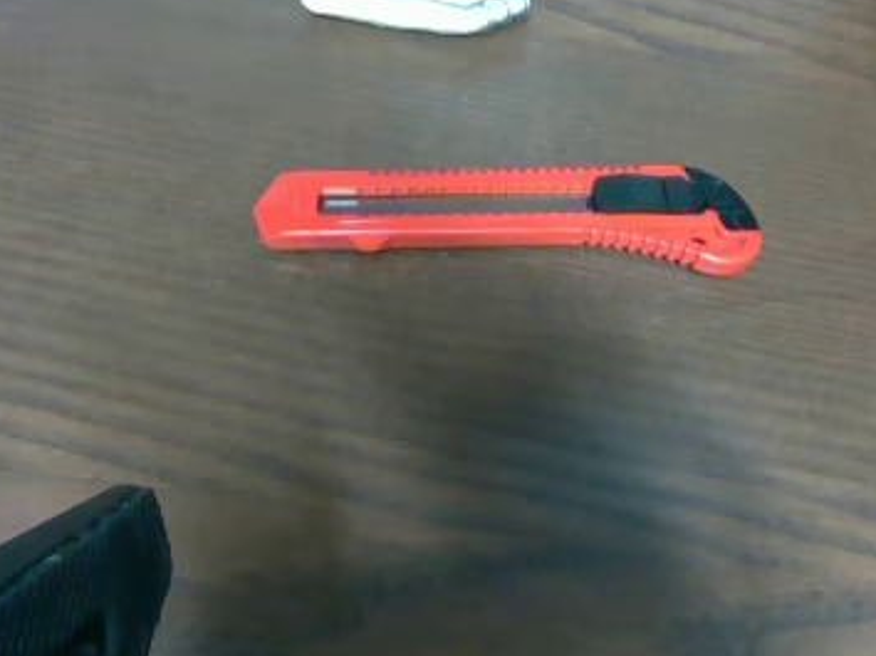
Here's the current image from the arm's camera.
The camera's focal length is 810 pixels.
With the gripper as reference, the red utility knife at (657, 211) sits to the right.
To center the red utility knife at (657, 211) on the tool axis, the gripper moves 4cm to the right and 2cm down.
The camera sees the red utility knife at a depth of 24cm.
